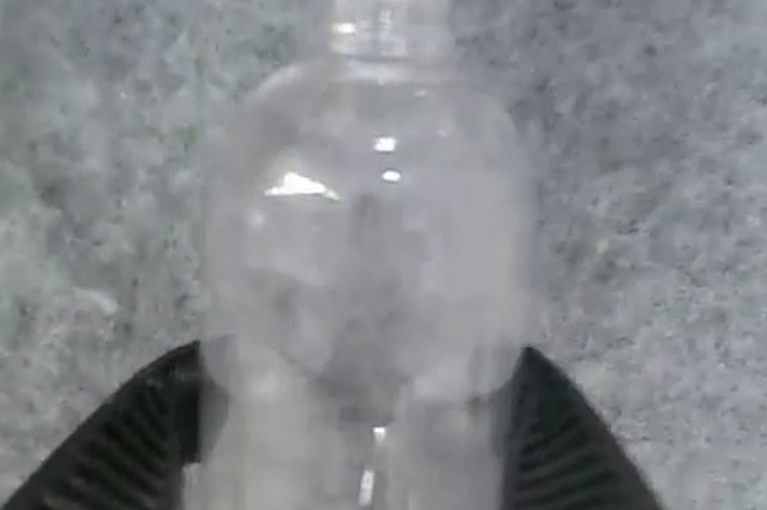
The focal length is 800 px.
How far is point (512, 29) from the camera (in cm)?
13.7
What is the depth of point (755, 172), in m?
0.150
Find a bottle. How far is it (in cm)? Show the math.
Position in the image: (367, 234)
Edges: (209, 288), (526, 303)
Size in the image = √((526 − 209)² + (303 − 288)²) = 317 px
Actual size ≈ 5.6 cm
Distance = focal length × actual size ÷ size in the image = 800 × 5.6 ÷ 317 = 14.1 cm
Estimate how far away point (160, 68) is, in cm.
12.9
